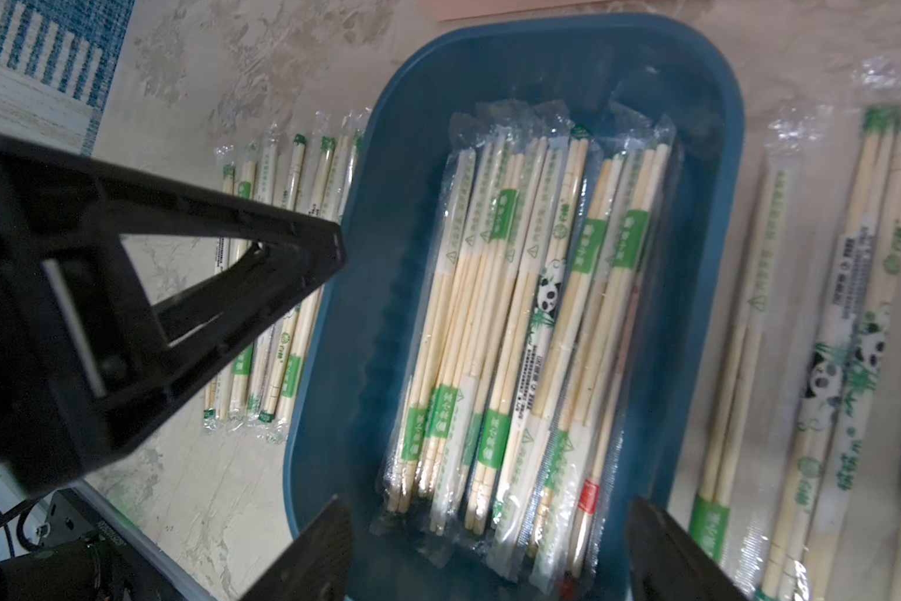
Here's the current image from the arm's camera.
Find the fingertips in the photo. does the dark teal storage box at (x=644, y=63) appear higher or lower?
Higher
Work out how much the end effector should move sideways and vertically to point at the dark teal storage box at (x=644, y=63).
0.061 m to the right / 0.099 m up
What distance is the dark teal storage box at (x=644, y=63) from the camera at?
Around 0.161 m
